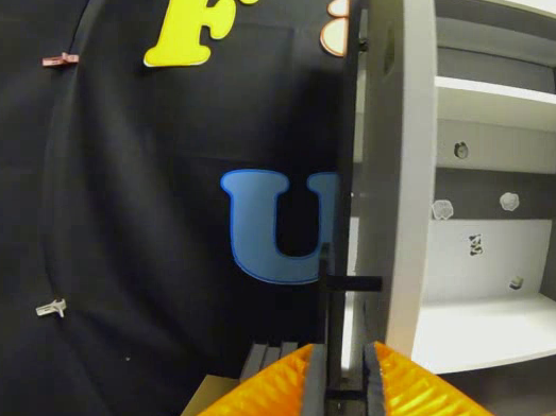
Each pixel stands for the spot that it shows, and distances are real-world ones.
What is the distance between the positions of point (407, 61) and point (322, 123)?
0.684 m

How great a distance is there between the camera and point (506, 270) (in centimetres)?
67.5

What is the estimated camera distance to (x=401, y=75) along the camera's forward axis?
0.138 metres

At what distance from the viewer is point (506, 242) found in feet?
2.186

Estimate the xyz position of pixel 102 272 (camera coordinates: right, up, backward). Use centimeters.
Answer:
(-49.6, -20.5, -85.0)

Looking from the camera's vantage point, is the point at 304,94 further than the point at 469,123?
Yes

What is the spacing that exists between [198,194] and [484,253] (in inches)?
27.83

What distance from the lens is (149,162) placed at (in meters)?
0.816

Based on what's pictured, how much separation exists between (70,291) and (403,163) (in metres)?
1.010

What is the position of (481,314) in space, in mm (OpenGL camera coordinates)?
(423, -273, -606)

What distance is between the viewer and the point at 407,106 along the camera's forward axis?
134mm

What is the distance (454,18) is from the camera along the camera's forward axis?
1.400 feet

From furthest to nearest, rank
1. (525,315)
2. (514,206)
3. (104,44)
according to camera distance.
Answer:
(104,44) > (514,206) > (525,315)

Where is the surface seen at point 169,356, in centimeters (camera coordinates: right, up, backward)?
(-34.5, -50.4, -90.8)

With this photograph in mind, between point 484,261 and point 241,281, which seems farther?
point 241,281

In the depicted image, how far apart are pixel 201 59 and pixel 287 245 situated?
0.577 metres

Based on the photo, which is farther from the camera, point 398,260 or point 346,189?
point 346,189

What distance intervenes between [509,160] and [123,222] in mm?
966

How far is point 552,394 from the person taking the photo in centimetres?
46.6

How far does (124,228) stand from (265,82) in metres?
0.556

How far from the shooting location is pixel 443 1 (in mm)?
375

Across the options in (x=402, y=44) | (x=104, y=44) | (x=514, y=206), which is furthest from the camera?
(x=104, y=44)

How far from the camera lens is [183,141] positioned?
809 millimetres
